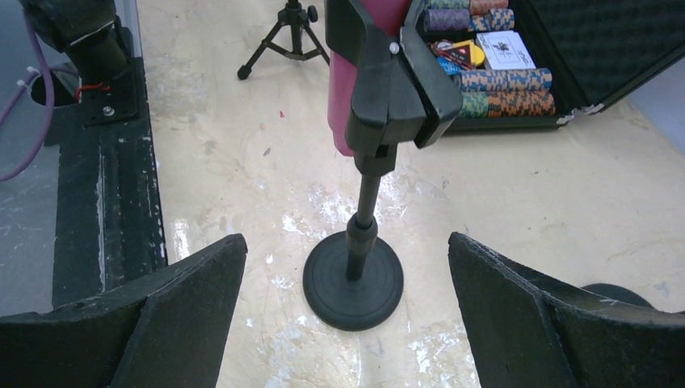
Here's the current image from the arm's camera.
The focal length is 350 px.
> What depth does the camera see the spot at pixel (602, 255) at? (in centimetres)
41.6
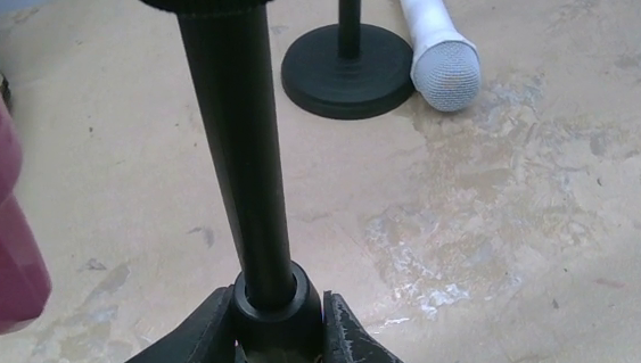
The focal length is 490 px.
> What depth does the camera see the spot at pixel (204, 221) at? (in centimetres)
31.7
